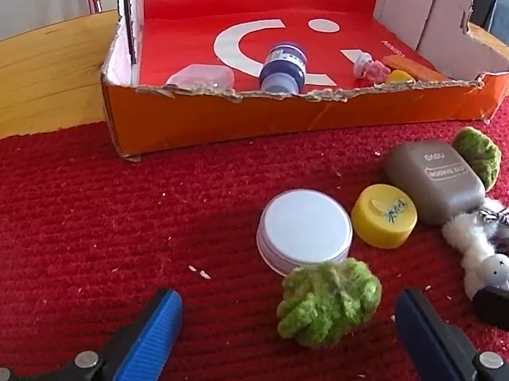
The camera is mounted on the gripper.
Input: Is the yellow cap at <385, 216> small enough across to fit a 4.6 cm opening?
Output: Yes
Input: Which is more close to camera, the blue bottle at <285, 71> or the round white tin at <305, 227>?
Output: round white tin
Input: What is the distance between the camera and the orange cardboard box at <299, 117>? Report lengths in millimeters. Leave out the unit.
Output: 170
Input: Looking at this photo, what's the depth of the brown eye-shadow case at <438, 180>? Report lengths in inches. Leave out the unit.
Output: 6.0
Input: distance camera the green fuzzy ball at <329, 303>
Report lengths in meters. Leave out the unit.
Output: 0.103
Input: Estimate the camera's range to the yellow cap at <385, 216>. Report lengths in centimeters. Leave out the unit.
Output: 14.2
